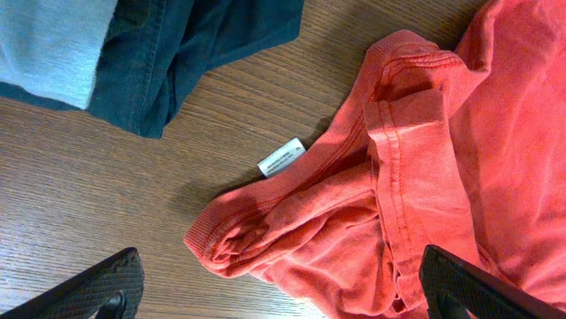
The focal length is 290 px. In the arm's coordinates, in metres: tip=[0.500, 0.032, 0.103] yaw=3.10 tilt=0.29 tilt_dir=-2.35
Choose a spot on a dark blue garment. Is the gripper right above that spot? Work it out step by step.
Dark blue garment: at (197, 35)
Where the gripper would land: (252, 171)
Offset right in the image ≈ -0.028 m
Offset up in the image ≈ 0.082 m
Image right, in the arm's axes = (cos(yaw), sin(yaw)) = (cos(3.10), sin(3.10)) = (-0.999, 0.042)
Image up, in the arm's axes = (-sin(yaw), cos(yaw)) = (-0.042, -0.999)
Move = offset right × image right + offset up × image up = -0.028 × (-0.999, 0.042) + 0.082 × (-0.042, -0.999) = (0.025, -0.083) m
Goal = tip + move = (0.500, 0.032) + (0.025, -0.083) = (0.525, -0.051) m
Distance to move = √(0.025² + (-0.083)²) = 0.087 m
Lined up (within 0.02 m)? 0.087 ≥ 0.02, so no
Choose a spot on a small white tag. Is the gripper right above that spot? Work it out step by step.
Small white tag: at (284, 156)
Where the gripper would land: (252, 171)
Offset right in the image ≈ 0.023 m
Offset up in the image ≈ 0.010 m
Image right, in the arm's axes = (cos(yaw), sin(yaw)) = (cos(3.10), sin(3.10)) = (-0.999, 0.042)
Image up, in the arm's axes = (-sin(yaw), cos(yaw)) = (-0.042, -0.999)
Move = offset right × image right + offset up × image up = 0.023 × (-0.999, 0.042) + 0.010 × (-0.042, -0.999) = (-0.023, -0.009) m
Goal = tip + move = (0.500, 0.032) + (-0.023, -0.009) = (0.477, 0.023) m
Distance to move = √((-0.023)² + (-0.009)²) = 0.025 m
Lined up (within 0.02 m)? 0.025 ≥ 0.02, so no
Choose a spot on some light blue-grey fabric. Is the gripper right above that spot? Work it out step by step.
Light blue-grey fabric: at (51, 29)
Where the gripper would land: (252, 171)
Offset right in the image ≈ -0.074 m
Offset up in the image ≈ 0.076 m
Image right, in the arm's axes = (cos(yaw), sin(yaw)) = (cos(3.10), sin(3.10)) = (-0.999, 0.042)
Image up, in the arm's axes = (-sin(yaw), cos(yaw)) = (-0.042, -0.999)
Move = offset right × image right + offset up × image up = -0.074 × (-0.999, 0.042) + 0.076 × (-0.042, -0.999) = (0.071, -0.079) m
Goal = tip + move = (0.500, 0.032) + (0.071, -0.079) = (0.571, -0.047) m
Distance to move = √(0.071² + (-0.079)²) = 0.106 m
Lined up (within 0.02 m)? 0.106 ≥ 0.02, so no
